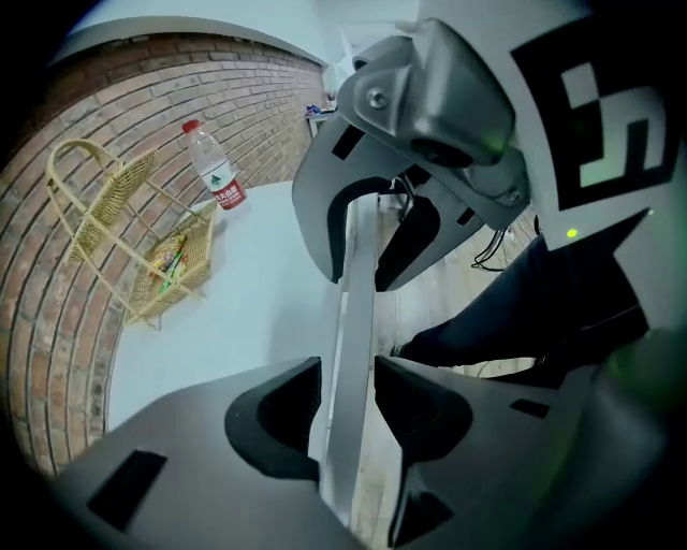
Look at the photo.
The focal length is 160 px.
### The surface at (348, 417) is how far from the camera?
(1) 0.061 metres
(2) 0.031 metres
1

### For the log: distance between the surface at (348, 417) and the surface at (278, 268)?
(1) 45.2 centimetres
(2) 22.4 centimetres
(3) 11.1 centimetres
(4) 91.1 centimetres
2

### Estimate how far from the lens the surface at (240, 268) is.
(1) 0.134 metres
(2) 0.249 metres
2

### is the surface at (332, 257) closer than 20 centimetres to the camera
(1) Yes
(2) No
1

